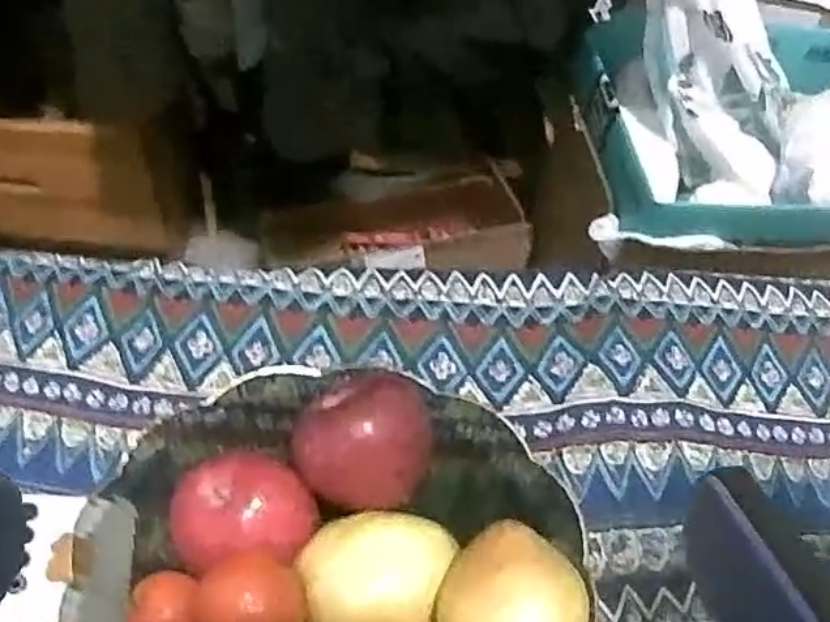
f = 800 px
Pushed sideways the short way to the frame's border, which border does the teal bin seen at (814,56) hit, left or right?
right

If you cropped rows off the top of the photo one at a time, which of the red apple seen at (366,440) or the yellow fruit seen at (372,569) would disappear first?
the red apple

